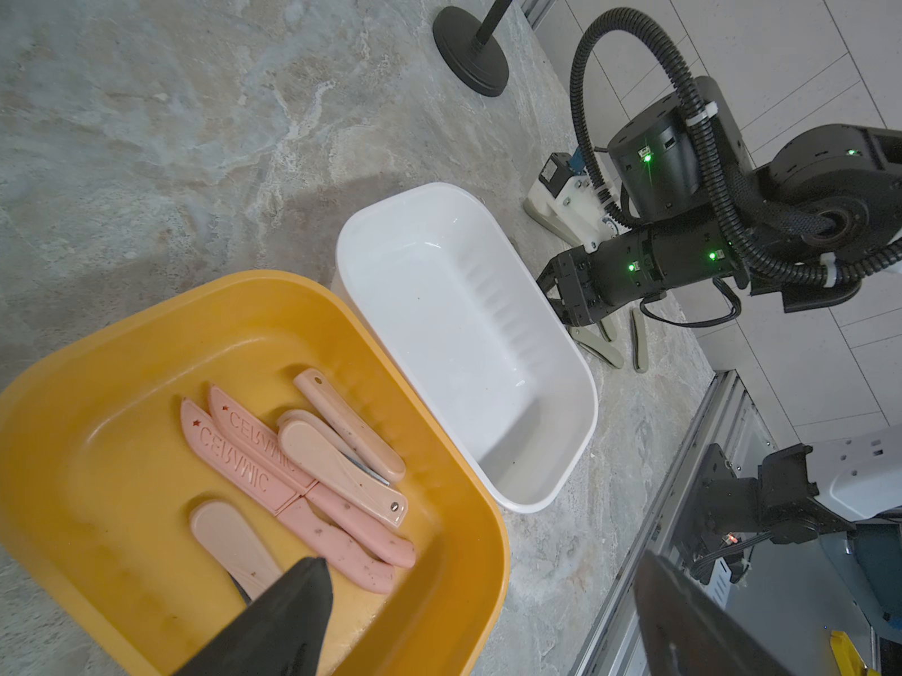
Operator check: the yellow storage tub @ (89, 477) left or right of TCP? left
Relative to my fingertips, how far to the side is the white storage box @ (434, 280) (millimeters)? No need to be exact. left: 51
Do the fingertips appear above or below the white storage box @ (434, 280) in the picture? below
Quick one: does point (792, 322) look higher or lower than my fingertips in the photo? higher
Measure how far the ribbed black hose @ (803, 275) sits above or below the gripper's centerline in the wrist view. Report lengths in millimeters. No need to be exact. up: 20
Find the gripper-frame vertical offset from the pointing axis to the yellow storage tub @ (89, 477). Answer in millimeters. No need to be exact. down: 51
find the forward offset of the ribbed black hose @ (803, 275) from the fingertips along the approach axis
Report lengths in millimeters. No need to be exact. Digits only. 168
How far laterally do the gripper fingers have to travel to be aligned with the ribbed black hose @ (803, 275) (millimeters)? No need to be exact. right: 196
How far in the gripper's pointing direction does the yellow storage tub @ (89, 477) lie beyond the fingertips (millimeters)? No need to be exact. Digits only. 80
